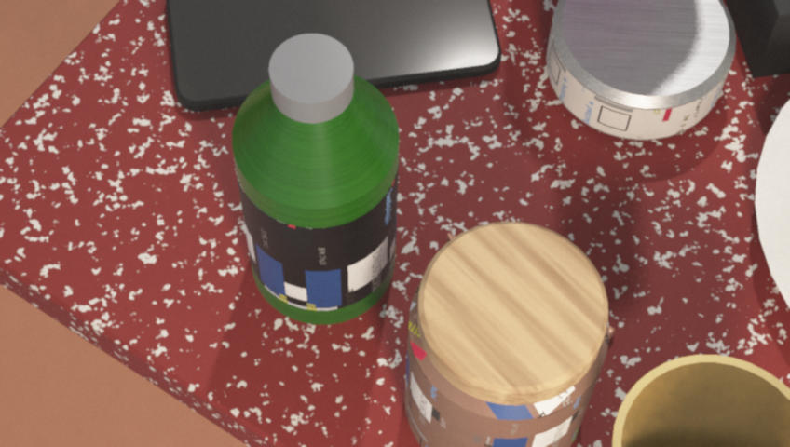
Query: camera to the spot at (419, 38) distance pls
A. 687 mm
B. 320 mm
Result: A
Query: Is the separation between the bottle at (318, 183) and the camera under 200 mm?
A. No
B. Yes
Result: A
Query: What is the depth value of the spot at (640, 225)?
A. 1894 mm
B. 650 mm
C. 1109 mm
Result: B
